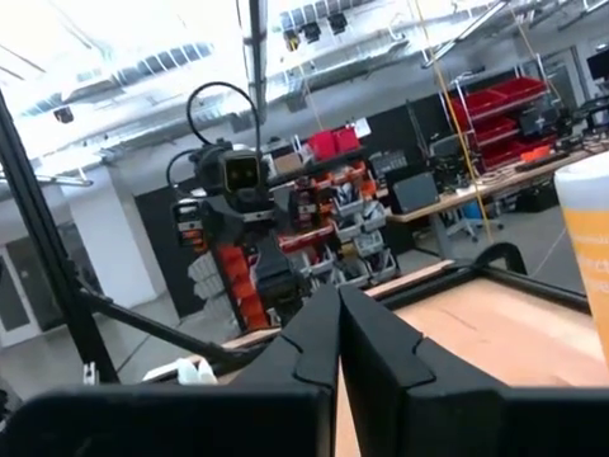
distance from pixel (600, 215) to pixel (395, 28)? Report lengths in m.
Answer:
5.1
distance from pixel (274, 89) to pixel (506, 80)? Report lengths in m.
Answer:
2.9
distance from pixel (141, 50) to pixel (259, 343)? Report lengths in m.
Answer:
3.7
